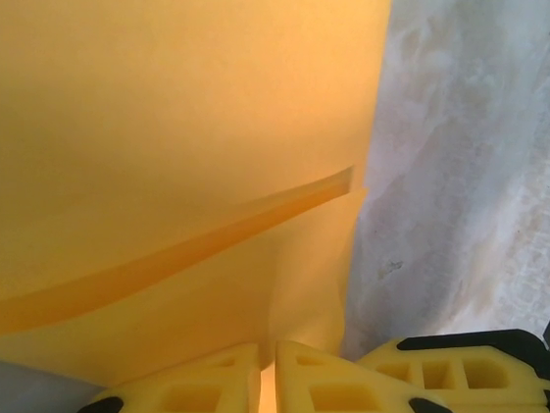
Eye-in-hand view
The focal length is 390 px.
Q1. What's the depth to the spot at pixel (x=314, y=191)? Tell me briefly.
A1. 9 cm from the camera.

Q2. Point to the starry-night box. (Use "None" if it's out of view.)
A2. None

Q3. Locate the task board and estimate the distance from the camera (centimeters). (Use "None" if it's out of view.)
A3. None

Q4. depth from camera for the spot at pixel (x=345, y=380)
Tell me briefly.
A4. 7 cm from the camera.

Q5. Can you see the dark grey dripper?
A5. no

